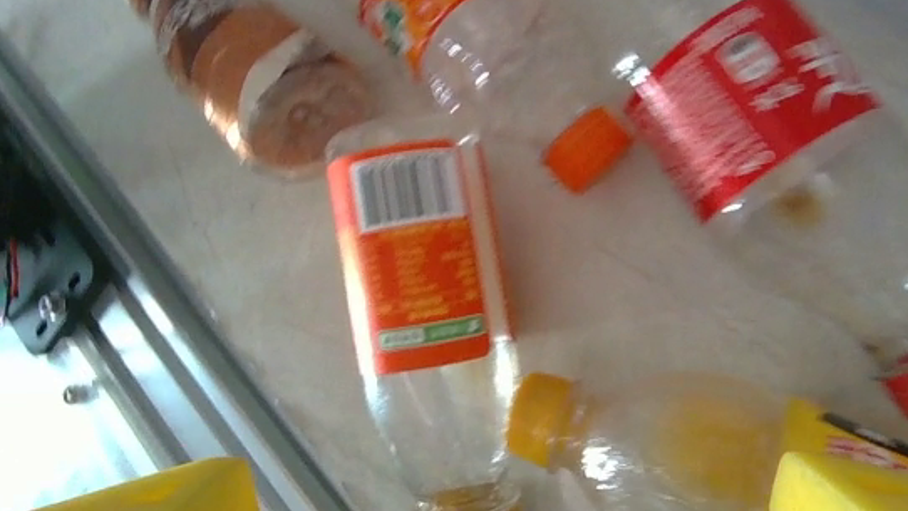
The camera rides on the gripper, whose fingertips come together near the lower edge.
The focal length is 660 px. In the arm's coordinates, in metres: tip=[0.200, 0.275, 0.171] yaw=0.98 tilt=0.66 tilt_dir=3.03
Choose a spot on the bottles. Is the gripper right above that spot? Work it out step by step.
Bottles: at (412, 257)
Where the gripper would land: (649, 389)
Error right in the image ≈ -0.070 m
Error up in the image ≈ 0.045 m
Image right, in the arm's axes = (cos(yaw), sin(yaw)) = (cos(0.98), sin(0.98)) = (0.557, 0.830)
Image up, in the arm's axes = (-sin(yaw), cos(yaw)) = (-0.830, 0.557)
Move = error right × image right + error up × image up = -0.070 × (0.557, 0.830) + 0.045 × (-0.830, 0.557) = (-0.076, -0.033) m
Goal = tip + move = (0.200, 0.275) + (-0.076, -0.033) = (0.124, 0.242) m
Distance to move = √((-0.076)² + (-0.033)²) = 0.083 m
Lined up (within 0.02 m)? 0.083 ≥ 0.02, so no
